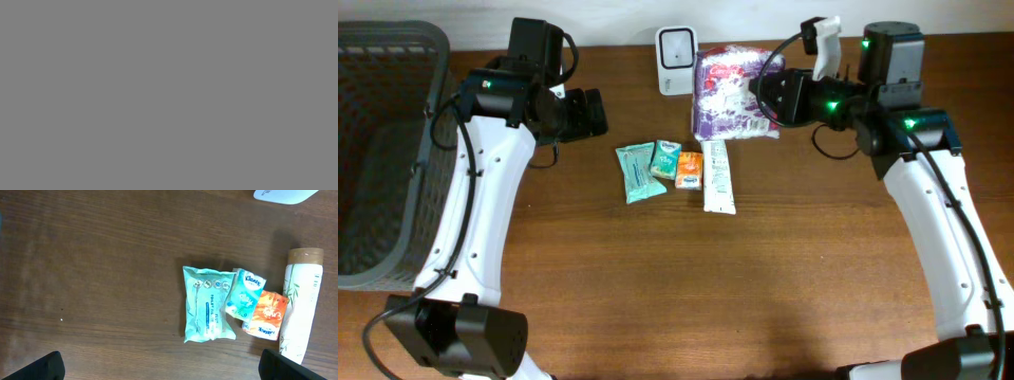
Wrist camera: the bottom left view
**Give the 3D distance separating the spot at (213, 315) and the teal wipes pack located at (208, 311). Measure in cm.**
0.9 centimetres

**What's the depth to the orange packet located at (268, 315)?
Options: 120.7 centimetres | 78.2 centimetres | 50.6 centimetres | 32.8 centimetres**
32.8 centimetres

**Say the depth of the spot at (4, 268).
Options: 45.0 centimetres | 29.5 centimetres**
29.5 centimetres

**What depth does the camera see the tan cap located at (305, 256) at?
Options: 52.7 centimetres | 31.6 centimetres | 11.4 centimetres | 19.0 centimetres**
31.6 centimetres

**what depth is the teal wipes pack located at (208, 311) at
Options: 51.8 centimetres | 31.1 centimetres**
31.1 centimetres

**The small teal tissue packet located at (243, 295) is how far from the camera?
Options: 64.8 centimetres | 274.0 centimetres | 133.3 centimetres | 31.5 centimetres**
31.5 centimetres

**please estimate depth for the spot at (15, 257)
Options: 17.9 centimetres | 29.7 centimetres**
29.7 centimetres

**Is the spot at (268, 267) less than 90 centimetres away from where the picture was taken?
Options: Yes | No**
Yes

